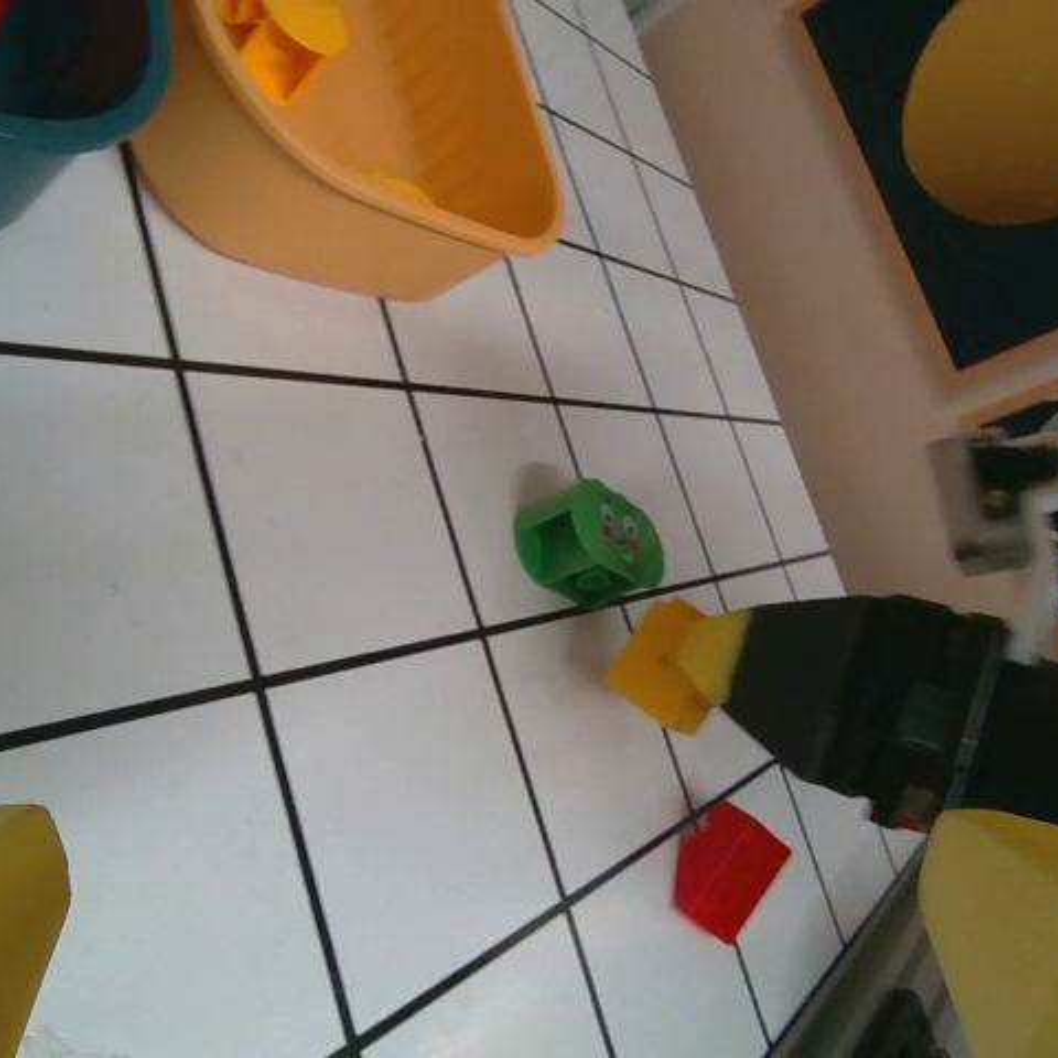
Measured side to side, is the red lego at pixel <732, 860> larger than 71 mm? no
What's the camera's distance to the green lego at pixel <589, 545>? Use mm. 339 mm
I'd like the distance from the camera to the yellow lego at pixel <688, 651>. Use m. 0.304 m
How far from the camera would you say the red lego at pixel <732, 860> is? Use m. 0.350 m
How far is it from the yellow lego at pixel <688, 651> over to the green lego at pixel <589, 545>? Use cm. 5.9 cm
